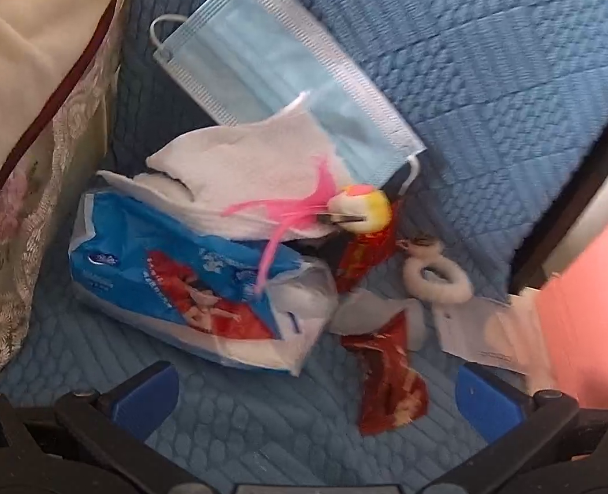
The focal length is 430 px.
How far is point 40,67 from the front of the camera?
0.18 metres

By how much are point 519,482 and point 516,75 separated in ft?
0.95

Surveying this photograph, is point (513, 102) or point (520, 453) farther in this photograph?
point (513, 102)

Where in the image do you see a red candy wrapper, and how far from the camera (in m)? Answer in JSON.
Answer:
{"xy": [390, 389], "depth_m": 0.251}

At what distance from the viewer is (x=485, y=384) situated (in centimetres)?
11.8

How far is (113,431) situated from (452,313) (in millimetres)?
288

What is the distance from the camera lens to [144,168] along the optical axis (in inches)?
12.82

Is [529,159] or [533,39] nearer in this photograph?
[533,39]

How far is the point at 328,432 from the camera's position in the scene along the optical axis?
236 millimetres

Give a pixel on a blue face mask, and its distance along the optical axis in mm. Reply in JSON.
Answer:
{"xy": [274, 71], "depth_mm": 276}

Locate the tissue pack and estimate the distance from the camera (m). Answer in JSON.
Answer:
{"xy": [182, 285], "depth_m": 0.227}

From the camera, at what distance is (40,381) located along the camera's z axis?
200 mm

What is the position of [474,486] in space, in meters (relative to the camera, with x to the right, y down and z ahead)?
(0.028, 0.039, 0.059)

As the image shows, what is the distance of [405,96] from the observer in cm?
29.1

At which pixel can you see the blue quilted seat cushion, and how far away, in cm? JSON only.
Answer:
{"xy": [465, 77], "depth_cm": 27.5}

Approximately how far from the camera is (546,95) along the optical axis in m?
0.27

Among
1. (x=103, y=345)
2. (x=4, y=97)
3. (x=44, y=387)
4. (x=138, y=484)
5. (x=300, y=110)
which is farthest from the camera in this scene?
(x=300, y=110)

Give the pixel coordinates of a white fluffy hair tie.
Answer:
(436, 279)

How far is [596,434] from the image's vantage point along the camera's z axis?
75 millimetres

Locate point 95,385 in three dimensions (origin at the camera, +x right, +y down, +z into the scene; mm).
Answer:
(-116, 75, 212)

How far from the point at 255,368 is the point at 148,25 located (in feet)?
0.76

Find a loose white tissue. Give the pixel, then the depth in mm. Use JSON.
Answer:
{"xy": [251, 175], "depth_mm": 263}

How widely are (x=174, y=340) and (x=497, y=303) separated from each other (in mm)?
273
